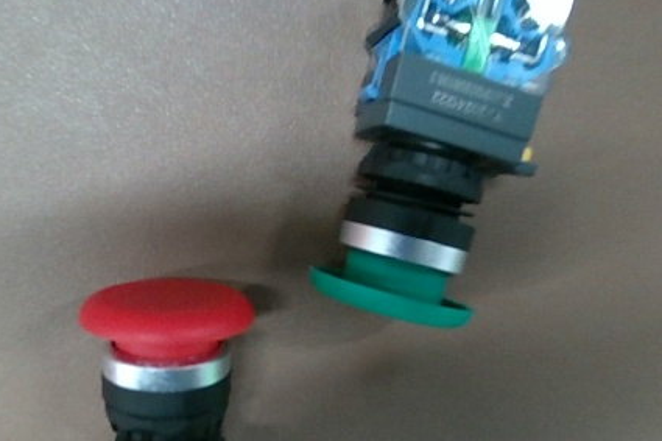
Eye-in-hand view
Measure longest side of the red-capped button. Answer: Roughly 3.7cm.
